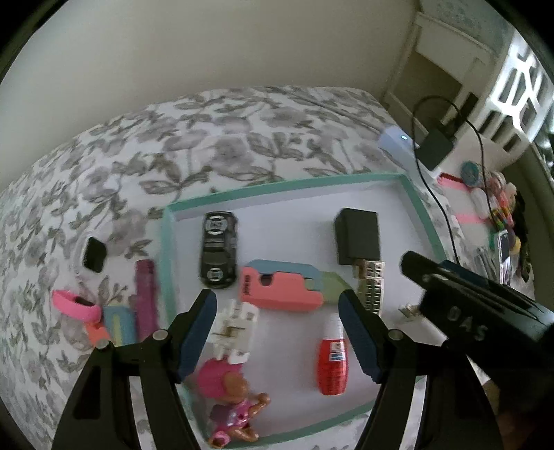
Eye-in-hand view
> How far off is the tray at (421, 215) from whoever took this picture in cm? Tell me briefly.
The camera is 22.2 centimeters from the tray at (421, 215).
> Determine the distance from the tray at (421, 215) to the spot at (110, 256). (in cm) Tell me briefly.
I'd say 37.8 centimeters.
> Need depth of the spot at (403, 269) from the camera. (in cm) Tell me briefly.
Depth: 13.0 centimeters.
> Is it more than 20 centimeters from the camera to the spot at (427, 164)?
Yes.
